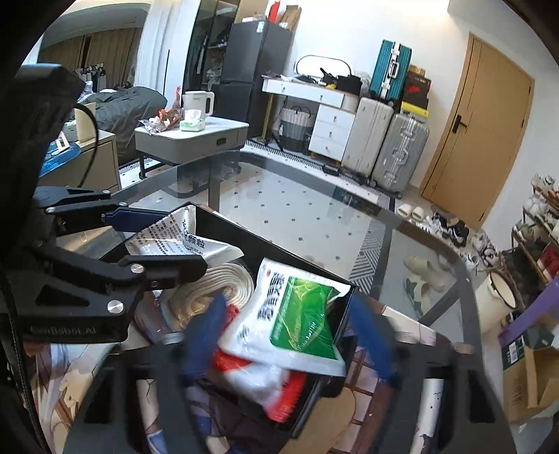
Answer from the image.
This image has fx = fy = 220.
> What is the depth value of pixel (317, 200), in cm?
43.8 cm
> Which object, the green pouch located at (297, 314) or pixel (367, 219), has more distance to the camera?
pixel (367, 219)
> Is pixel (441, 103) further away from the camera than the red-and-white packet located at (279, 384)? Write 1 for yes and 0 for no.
1
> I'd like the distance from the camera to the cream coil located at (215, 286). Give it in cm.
14.2 cm
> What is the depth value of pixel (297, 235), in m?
0.336 m
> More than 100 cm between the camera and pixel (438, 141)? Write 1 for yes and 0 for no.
1
